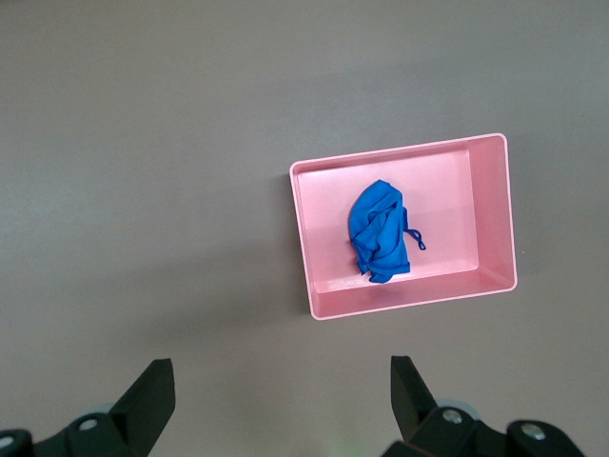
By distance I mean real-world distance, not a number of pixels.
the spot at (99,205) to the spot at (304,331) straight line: 16.4 in
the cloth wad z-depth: 23.6 in
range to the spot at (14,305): 25.3 in
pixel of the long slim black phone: no long slim black phone visible
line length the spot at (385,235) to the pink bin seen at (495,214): 7.0 in
